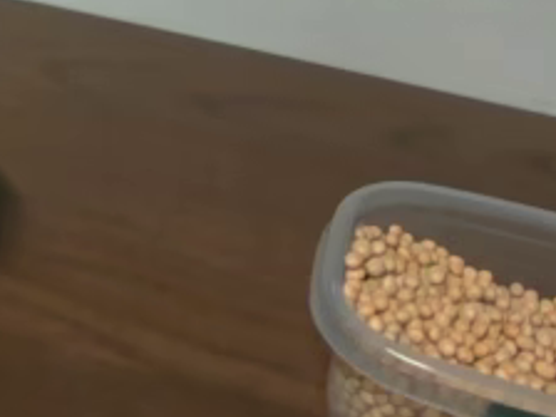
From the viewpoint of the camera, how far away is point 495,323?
0.981ft

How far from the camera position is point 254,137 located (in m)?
0.504

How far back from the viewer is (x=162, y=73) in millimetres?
561

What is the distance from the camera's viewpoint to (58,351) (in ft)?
1.091

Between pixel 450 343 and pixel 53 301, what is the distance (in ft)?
0.574

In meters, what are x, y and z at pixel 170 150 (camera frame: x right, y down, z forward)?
(-0.065, -0.035, 0.479)

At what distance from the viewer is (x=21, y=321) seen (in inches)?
13.48

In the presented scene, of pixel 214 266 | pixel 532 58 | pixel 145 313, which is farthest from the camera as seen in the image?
pixel 532 58

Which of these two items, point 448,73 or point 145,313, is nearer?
point 145,313

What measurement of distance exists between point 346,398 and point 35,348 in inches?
5.20

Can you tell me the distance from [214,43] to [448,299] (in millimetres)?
371

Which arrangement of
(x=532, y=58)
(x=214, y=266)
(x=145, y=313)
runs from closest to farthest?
(x=145, y=313)
(x=214, y=266)
(x=532, y=58)

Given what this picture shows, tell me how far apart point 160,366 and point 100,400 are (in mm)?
30

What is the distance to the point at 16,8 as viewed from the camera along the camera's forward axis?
0.624m

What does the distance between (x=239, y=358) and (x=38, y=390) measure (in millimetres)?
84

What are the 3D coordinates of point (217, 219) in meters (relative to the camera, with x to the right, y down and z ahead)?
(-0.033, 0.006, 0.427)

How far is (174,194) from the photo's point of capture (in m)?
0.439

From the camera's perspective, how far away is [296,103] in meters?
0.552

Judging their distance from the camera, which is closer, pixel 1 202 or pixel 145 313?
pixel 145 313

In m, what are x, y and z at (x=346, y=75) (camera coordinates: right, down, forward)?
(0.049, -0.099, 0.598)

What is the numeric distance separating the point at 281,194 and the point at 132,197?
83 mm

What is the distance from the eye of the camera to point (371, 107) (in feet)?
1.837
